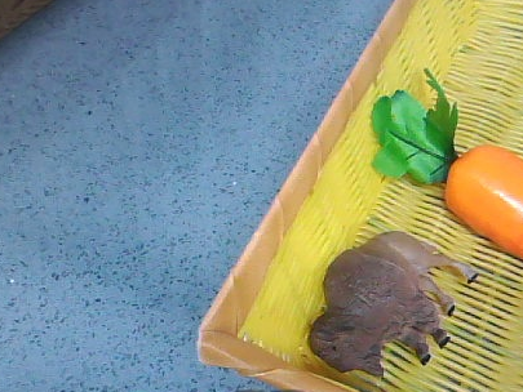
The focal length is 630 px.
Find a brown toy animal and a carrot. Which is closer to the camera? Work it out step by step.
Brown toy animal: pixel (380, 286), depth ≈ 28.4 cm
Carrot: pixel (497, 194), depth ≈ 32.4 cm
Compare the depths: 28.4 < 32.4
Answer: brown toy animal
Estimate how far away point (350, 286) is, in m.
0.28
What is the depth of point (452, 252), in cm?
33.7
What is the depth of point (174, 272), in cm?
33.6
